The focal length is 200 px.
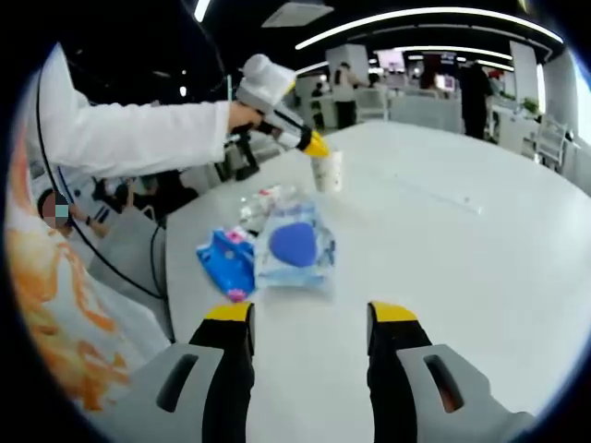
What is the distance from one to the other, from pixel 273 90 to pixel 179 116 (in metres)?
0.14

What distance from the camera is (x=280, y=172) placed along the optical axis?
25.34 inches

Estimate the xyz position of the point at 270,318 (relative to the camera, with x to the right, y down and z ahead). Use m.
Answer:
(-0.048, 0.141, 0.239)

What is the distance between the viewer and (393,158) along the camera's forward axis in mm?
544

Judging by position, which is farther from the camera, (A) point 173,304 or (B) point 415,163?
(B) point 415,163

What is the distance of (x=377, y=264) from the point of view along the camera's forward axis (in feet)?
0.89

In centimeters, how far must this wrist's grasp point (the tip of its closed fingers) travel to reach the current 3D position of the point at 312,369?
12.7

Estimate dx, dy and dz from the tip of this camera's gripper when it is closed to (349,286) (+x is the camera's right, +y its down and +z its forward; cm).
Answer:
(5.0, 4.2, 12.7)

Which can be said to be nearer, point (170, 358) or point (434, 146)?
point (170, 358)

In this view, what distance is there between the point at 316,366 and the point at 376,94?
2.91 m

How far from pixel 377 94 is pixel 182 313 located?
115.16 inches

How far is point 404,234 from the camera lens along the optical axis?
0.30 m

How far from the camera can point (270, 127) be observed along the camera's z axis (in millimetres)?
264

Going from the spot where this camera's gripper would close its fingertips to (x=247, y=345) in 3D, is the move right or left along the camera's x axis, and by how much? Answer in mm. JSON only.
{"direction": "left", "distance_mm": 37}

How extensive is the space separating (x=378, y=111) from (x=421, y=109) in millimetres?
1791

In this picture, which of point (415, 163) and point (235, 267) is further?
point (415, 163)

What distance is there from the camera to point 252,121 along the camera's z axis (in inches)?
9.93

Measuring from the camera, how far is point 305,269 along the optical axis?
0.890 ft

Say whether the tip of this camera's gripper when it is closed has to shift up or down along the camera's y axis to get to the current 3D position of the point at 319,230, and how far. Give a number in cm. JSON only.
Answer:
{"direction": "up", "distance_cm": 3.0}

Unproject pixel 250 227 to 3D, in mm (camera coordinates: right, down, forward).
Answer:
(-121, 25, 424)

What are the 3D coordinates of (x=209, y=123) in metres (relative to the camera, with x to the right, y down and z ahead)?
(-0.139, -0.134, 0.236)

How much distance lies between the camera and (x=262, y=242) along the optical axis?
32.0 cm

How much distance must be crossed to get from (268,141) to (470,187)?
180.2 centimetres

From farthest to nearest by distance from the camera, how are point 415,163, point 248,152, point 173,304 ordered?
1. point 248,152
2. point 415,163
3. point 173,304

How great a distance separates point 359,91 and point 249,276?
2.90 metres

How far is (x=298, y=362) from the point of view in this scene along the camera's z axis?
18.3 cm

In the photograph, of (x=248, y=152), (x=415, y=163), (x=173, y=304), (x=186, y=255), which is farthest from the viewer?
(x=248, y=152)
